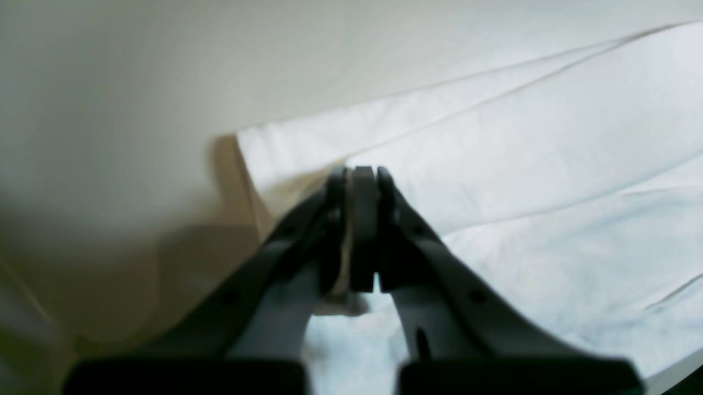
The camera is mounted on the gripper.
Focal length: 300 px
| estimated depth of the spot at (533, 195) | 16.0 cm |
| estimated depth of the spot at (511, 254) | 16.7 cm |
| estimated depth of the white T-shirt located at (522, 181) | 15.8 cm |
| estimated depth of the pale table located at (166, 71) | 13.7 cm |
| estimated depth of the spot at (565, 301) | 16.9 cm |
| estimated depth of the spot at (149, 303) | 16.3 cm |
